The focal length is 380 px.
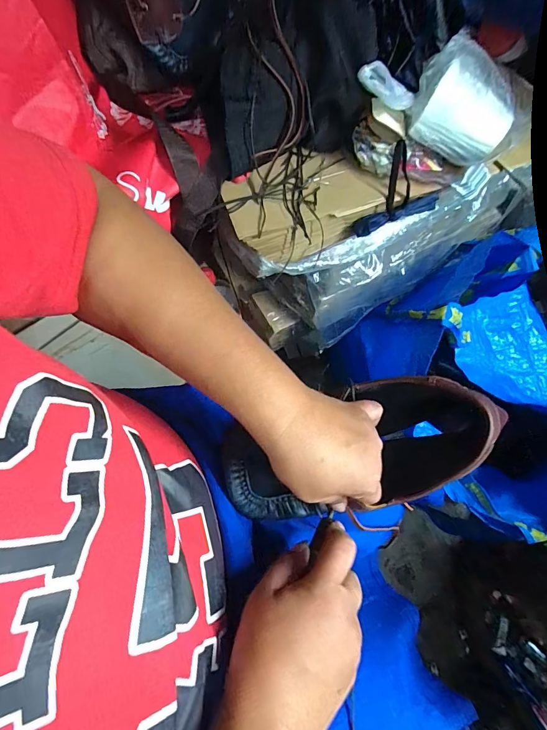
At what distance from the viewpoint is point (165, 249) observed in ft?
0.81

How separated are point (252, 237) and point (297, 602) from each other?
356 mm

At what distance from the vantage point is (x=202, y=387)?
10.05 inches

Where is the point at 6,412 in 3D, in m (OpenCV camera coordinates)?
(-0.100, 0.018, 0.141)

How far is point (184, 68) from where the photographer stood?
0.43 meters

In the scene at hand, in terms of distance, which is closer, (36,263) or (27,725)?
(27,725)

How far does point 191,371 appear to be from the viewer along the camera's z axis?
25.0 centimetres

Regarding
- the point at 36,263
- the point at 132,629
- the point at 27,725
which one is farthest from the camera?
the point at 36,263

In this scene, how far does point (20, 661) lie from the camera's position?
5.41 inches

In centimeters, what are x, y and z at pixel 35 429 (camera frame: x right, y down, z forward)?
(-9.4, 2.5, 14.9)

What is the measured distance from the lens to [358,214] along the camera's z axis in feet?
1.51

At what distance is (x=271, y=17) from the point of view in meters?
0.38

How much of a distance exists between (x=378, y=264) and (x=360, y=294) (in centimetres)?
13.5

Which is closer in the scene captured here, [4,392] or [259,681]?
[4,392]

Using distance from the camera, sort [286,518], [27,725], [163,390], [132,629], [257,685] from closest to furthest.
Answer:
[27,725] < [132,629] < [257,685] < [286,518] < [163,390]

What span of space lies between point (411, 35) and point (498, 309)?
0.44m

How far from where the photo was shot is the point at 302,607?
0.24m

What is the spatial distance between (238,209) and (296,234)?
7.4cm

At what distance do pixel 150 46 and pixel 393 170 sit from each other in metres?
0.30

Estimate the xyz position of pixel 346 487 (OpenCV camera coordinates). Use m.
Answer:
(0.052, 0.086, 0.266)

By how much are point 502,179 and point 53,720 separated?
0.67 m

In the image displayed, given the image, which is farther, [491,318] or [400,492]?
[491,318]

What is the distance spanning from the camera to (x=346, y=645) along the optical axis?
0.24m
